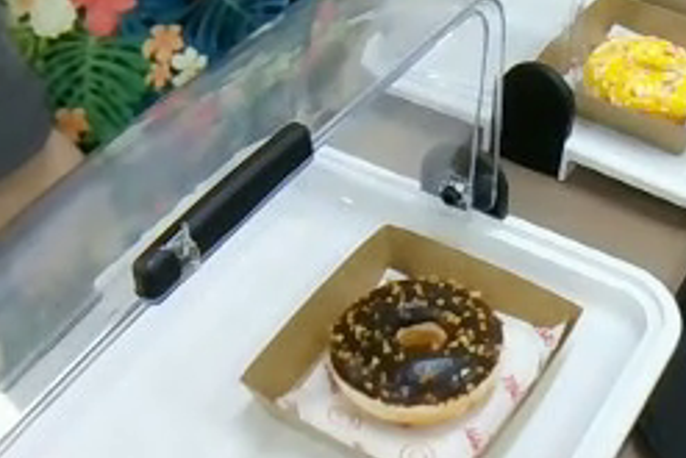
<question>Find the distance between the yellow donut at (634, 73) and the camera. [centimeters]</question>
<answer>About 71.6 centimeters.</answer>
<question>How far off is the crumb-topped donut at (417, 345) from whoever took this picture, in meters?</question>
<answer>About 0.534 meters.</answer>
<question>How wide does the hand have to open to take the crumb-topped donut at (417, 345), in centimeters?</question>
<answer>About 9.1 centimeters.</answer>
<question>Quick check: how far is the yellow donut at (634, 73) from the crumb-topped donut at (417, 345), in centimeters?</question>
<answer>About 31.0 centimeters.</answer>
